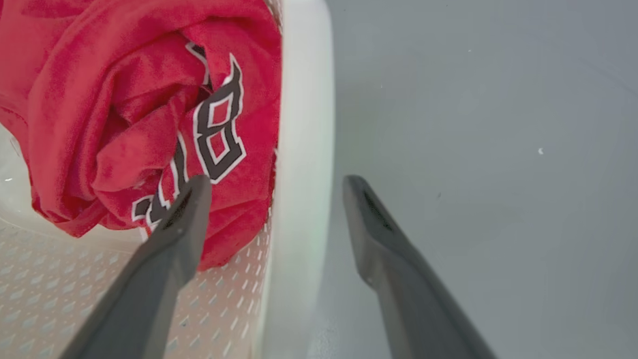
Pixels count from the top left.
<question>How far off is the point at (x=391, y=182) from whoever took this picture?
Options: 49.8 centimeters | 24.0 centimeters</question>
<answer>24.0 centimeters</answer>
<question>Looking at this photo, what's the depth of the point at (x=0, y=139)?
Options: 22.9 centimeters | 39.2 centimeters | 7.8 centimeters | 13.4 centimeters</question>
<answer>22.9 centimeters</answer>
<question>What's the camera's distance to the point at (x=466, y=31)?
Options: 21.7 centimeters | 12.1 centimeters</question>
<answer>21.7 centimeters</answer>
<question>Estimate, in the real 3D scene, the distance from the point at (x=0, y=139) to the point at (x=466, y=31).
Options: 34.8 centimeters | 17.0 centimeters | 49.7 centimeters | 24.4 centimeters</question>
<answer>34.8 centimeters</answer>
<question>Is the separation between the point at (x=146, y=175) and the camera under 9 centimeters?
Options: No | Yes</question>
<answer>No</answer>
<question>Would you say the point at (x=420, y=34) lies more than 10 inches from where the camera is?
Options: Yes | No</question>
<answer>No</answer>
